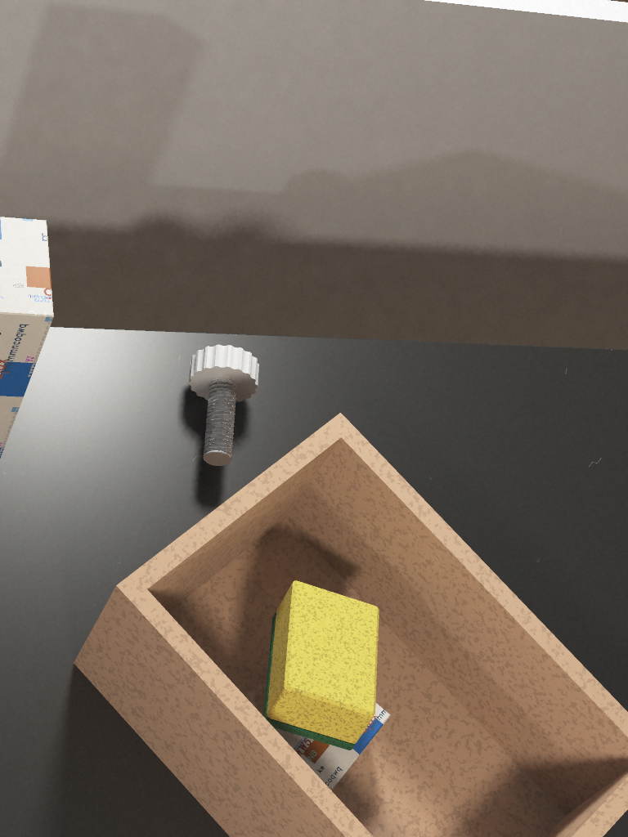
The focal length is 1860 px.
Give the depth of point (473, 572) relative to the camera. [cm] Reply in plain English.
Maybe 117 cm.

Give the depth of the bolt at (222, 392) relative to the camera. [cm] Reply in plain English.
Maybe 128 cm.

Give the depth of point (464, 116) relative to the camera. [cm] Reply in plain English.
Maybe 148 cm.

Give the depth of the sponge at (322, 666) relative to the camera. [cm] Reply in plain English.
Maybe 113 cm.

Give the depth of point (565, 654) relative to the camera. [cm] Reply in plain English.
Maybe 116 cm.

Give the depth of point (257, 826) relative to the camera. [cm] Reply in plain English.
Maybe 113 cm.

